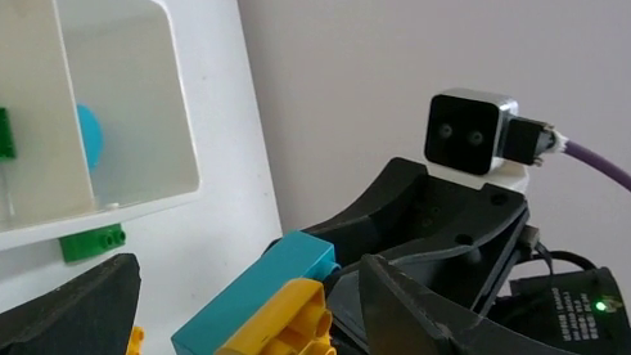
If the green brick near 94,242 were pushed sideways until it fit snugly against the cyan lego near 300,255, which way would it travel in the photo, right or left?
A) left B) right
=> B)
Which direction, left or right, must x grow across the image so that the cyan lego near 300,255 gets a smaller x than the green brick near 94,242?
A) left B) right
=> A)
